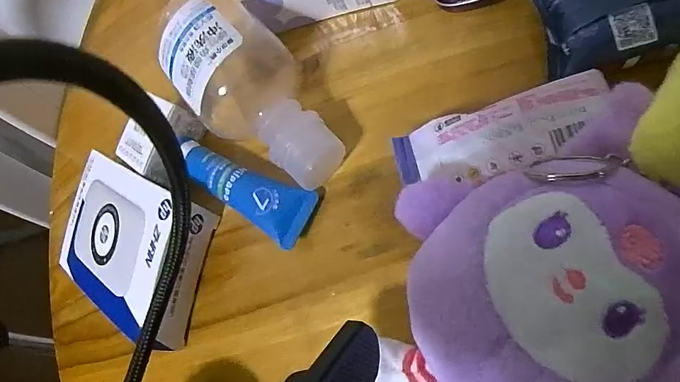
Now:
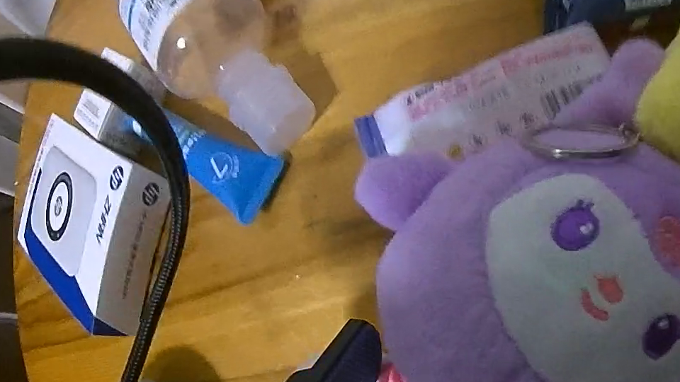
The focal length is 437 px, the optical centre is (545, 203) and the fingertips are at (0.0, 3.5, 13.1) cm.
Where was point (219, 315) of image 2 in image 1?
[261, 330]
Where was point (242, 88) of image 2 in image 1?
[280, 131]
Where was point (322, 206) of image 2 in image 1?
[353, 232]
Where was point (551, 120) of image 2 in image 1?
[556, 152]
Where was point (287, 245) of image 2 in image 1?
[322, 266]
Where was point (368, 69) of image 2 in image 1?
[389, 112]
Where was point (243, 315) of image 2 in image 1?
[283, 329]
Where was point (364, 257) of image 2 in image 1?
[391, 275]
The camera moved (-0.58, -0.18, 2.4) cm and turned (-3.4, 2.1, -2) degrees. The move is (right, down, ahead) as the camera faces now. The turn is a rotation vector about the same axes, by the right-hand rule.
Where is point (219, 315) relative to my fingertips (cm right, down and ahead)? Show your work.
Match in image 1: (261, 330)
Lens distortion: too large to triangulate
Depth by eye ≈ 12.8 cm
Right of the camera ≈ -12.4 cm
Down from the camera ≈ 4.3 cm
From the fingertips = (right, down, depth) - fingertips = (-12.4, 4.3, 12.8) - (0.0, 3.5, 13.1) = (-12.4, 0.8, -0.3) cm
Between the fingers? no
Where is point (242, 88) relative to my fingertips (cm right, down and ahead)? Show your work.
Match in image 1: (280, 131)
Lens distortion: too large to triangulate
Depth by eye ≈ 12.3 cm
Right of the camera ≈ -10.7 cm
Down from the camera ≈ -4.1 cm
From the fingertips = (right, down, depth) - fingertips = (-10.7, -4.1, 12.3) - (0.0, 3.5, 13.1) = (-10.7, -7.6, -0.8) cm
Between the fingers? no
